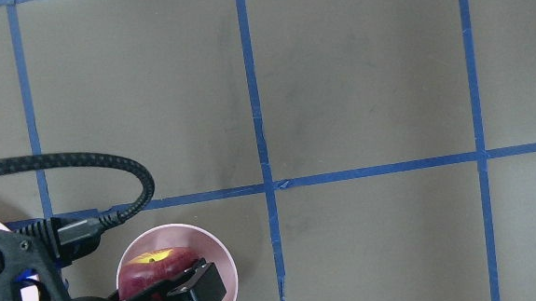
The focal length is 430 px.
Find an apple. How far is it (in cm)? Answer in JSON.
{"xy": [161, 267], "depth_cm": 38.4}
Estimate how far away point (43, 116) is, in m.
0.46
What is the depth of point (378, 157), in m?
0.47
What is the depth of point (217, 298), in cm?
32.3
